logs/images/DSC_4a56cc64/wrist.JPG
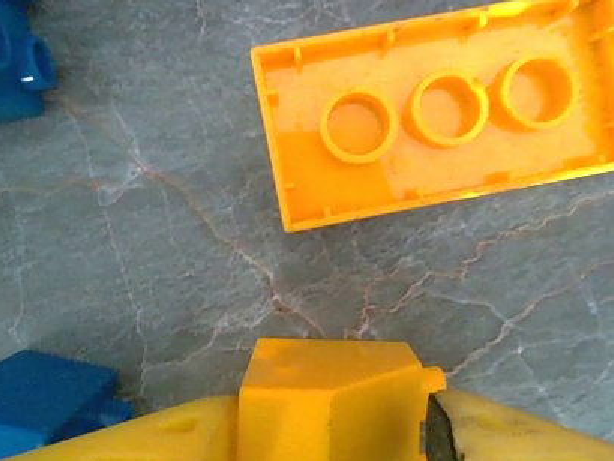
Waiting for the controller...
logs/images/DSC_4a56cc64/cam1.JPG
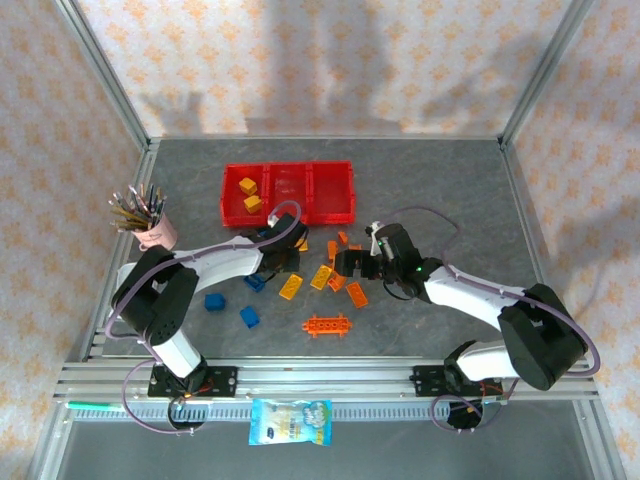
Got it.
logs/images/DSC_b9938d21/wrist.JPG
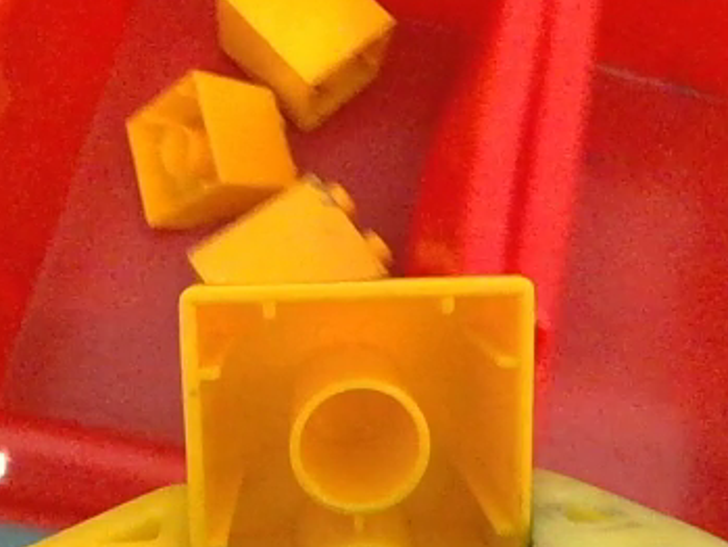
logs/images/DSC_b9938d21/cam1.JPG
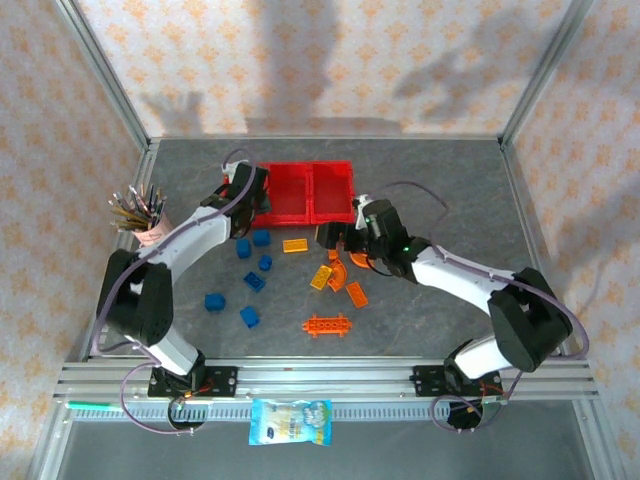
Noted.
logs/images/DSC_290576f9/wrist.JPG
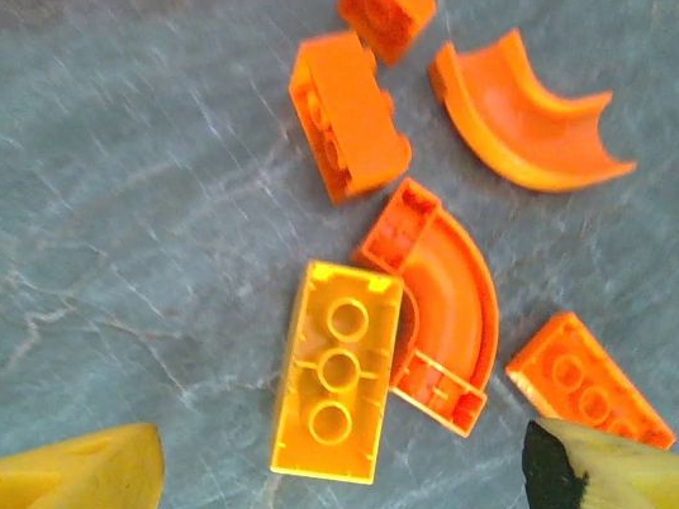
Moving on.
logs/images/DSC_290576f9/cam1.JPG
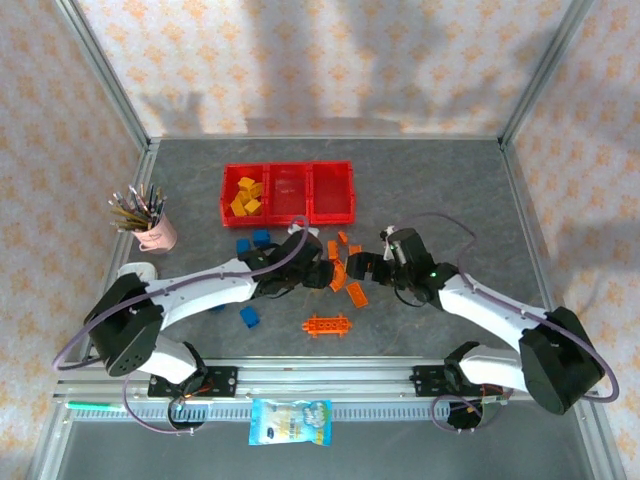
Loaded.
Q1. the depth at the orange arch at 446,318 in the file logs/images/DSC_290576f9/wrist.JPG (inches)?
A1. around 6.9 inches

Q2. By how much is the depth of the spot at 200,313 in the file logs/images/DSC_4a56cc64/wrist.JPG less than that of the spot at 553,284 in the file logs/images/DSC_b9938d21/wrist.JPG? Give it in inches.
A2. 1.8 inches

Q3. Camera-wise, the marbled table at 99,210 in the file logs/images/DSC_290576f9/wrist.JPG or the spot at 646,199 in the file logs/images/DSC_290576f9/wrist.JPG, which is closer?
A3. the marbled table at 99,210 in the file logs/images/DSC_290576f9/wrist.JPG

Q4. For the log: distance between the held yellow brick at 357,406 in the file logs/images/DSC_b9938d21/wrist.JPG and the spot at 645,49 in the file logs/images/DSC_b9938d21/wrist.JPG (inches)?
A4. around 8.2 inches

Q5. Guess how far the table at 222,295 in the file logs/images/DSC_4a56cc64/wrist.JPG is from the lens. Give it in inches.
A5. around 4.5 inches

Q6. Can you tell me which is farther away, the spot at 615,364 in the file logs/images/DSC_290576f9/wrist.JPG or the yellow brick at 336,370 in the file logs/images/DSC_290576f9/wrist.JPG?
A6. the spot at 615,364 in the file logs/images/DSC_290576f9/wrist.JPG

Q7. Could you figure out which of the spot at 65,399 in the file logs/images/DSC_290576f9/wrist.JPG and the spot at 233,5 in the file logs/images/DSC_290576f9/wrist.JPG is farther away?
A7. the spot at 233,5 in the file logs/images/DSC_290576f9/wrist.JPG

